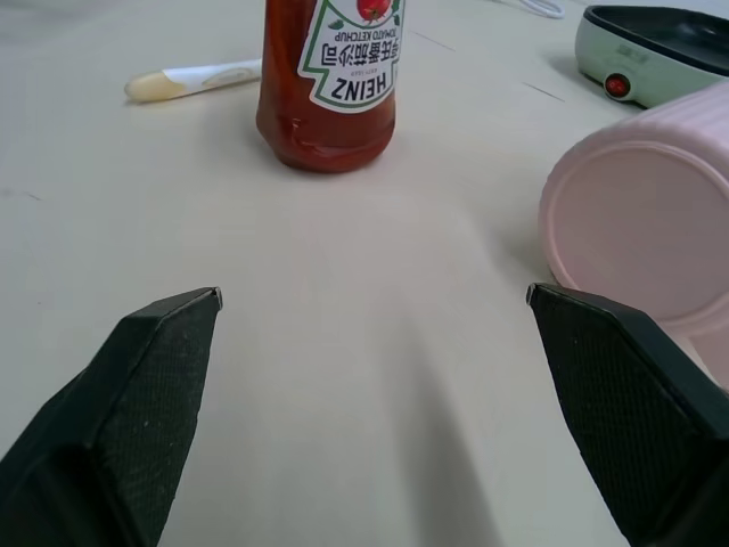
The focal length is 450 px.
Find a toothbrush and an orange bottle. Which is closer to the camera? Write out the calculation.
Toothbrush: at (165, 84), depth: about 24.8 cm
Orange bottle: at (325, 119), depth: about 20.4 cm
Compare the depths: 20.4 < 24.8
Closer to the camera: orange bottle
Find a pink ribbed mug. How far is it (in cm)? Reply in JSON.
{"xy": [633, 211], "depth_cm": 15.5}
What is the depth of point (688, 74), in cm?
32.5
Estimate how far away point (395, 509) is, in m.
0.118
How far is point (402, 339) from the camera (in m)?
0.159
